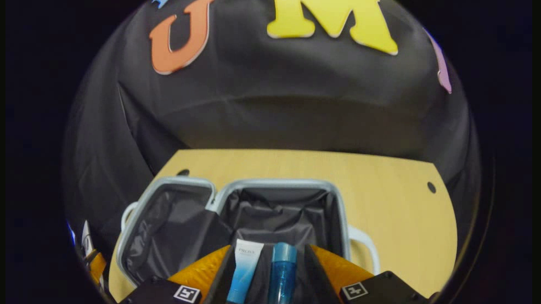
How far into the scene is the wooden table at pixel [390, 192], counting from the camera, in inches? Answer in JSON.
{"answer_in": 13.3}
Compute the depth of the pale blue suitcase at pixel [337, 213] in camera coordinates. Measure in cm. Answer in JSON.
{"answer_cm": 24.0}
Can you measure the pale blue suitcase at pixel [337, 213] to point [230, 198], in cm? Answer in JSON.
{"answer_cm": 19.5}
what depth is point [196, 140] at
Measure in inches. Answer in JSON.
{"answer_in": 22.2}
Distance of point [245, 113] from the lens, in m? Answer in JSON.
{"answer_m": 0.477}
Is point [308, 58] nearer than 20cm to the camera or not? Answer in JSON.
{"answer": false}
